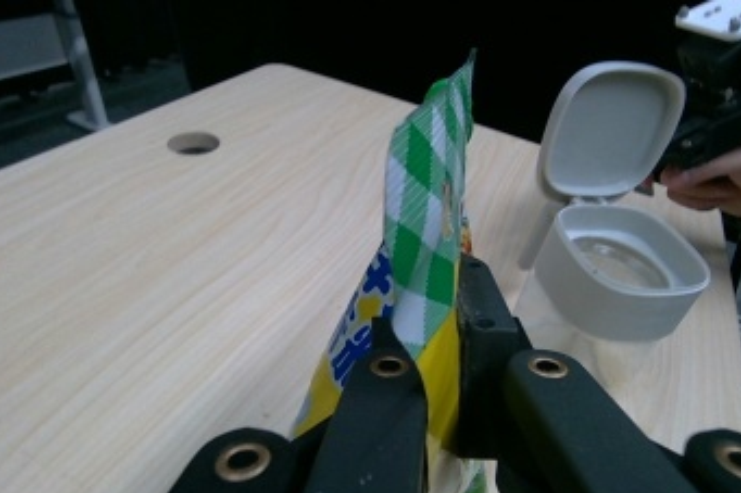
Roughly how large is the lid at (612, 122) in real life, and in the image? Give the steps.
Physical span ~ 7.6 cm
Edges: (584, 197), (634, 64)
Span in the image = sqrt((634 - 584)**2 + (197 - 64)**2) = 142 px
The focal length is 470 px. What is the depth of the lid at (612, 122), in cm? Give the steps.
Depth = focal length * physical span / span in the image = 470 * 7.6 / 142 = 25.2 cm
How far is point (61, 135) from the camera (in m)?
1.741
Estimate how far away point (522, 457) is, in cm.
7.0
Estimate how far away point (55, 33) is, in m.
1.595
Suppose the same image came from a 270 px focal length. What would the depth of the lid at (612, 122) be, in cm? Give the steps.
Depth = focal length * physical span / span in the image = 270 * 7.6 / 142 = 14.5 cm
